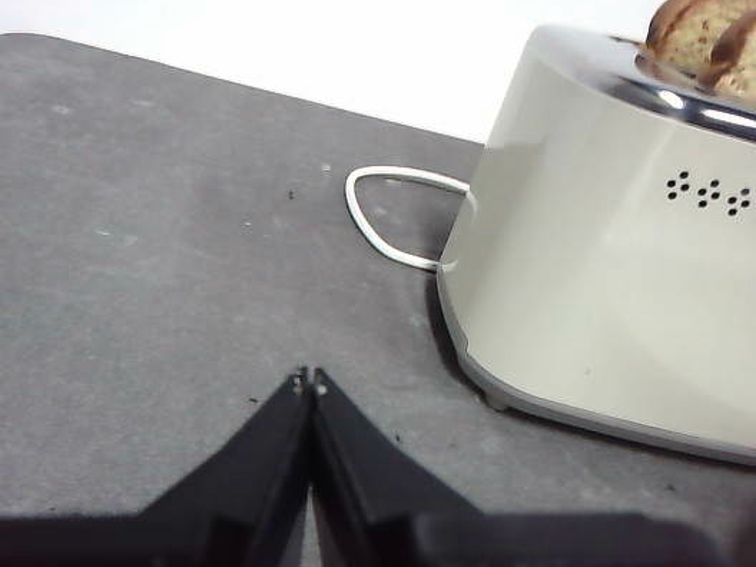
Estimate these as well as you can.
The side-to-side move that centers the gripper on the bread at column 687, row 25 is 19.4 cm right.
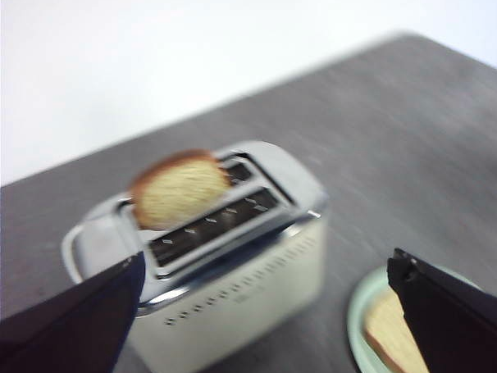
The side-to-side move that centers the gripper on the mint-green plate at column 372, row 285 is 14.2 cm right.
